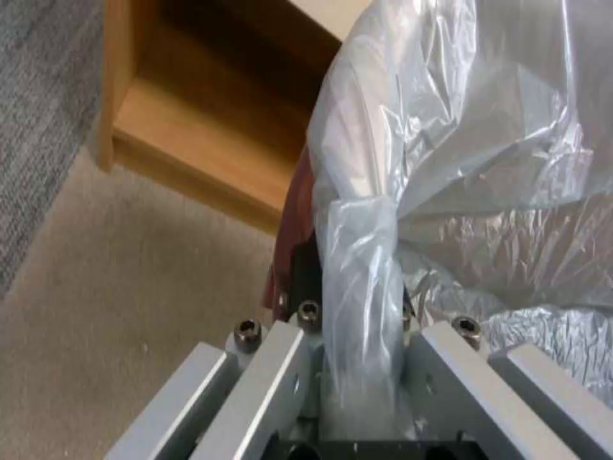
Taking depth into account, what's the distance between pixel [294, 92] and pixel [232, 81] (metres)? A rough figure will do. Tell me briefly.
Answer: Straight-line distance, pixel [294, 92] to pixel [232, 81]: 0.12 m.
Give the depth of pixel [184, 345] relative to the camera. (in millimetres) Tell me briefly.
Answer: The camera is separated from pixel [184, 345] by 375 mm.
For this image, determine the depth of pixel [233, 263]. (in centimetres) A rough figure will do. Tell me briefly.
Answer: The depth of pixel [233, 263] is 45 cm.
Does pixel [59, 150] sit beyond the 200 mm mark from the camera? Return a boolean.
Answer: true
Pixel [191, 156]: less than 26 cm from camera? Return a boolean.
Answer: false
